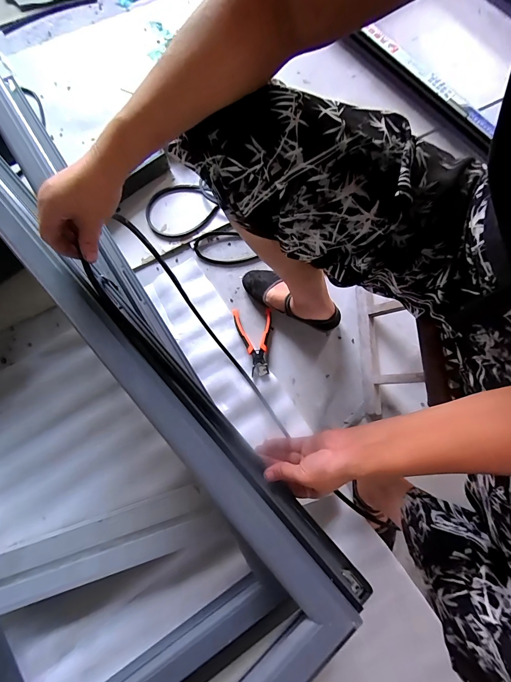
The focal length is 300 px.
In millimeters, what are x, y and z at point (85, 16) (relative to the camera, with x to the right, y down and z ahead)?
(-546, -1040, 968)

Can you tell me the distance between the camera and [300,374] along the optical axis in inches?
28.23

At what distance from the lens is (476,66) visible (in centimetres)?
95.1

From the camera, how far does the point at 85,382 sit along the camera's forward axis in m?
0.696

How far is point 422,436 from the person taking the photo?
0.317 m

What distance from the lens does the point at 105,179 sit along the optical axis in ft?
1.081

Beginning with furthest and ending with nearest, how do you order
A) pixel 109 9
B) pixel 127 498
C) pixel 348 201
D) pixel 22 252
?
pixel 109 9 → pixel 127 498 → pixel 22 252 → pixel 348 201

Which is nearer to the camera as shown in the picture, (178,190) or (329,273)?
(329,273)

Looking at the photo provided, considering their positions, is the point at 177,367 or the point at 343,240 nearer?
the point at 343,240

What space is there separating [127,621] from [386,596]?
0.514 metres

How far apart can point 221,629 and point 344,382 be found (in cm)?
50.2

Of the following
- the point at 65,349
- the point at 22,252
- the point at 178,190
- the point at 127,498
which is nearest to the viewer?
the point at 22,252

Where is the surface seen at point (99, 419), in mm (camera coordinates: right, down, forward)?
(-356, 178, 687)

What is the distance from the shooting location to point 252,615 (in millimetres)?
370

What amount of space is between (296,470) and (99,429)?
0.510 meters

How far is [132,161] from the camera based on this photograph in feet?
1.074

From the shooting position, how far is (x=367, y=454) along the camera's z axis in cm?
33.8

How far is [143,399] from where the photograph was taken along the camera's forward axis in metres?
0.360

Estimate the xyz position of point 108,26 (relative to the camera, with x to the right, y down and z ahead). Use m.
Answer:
(-0.483, -1.030, 0.988)

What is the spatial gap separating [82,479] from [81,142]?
91.5cm

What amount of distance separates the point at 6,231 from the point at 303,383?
59.4 cm

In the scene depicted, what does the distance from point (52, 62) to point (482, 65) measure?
136.1cm

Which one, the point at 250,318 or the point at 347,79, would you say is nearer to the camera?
the point at 250,318
